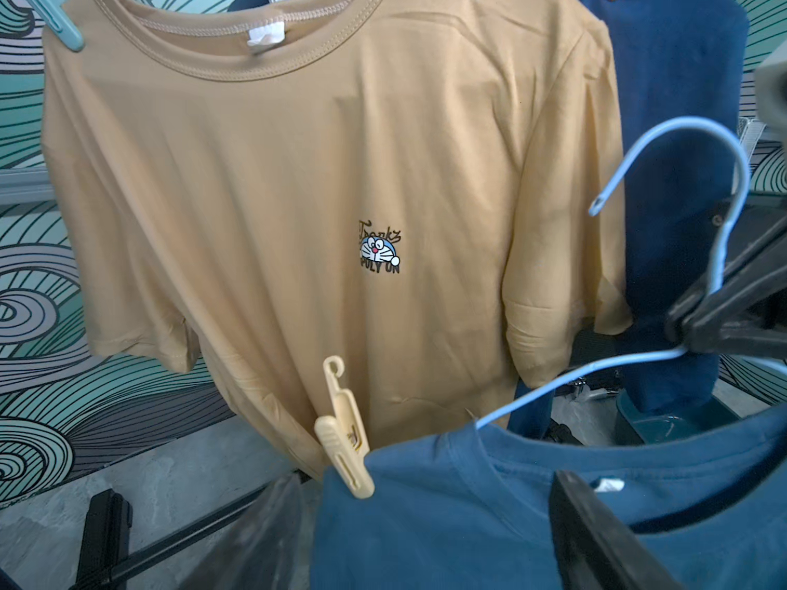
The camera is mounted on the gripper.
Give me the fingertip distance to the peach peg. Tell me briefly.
The separation between the fingertips and the peach peg measures 0.11 m.
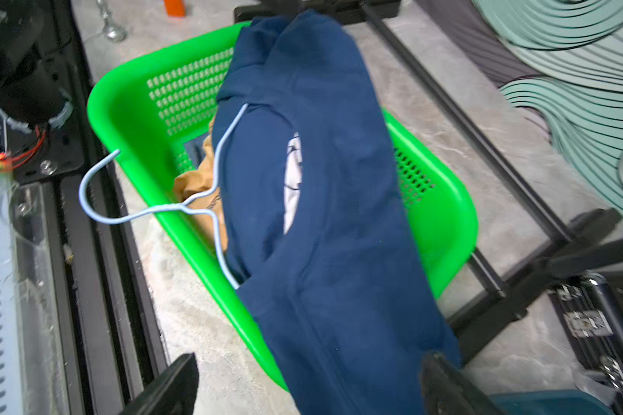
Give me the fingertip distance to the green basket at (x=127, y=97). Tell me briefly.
The separation between the fingertips and the green basket at (x=127, y=97) measures 0.32 m.
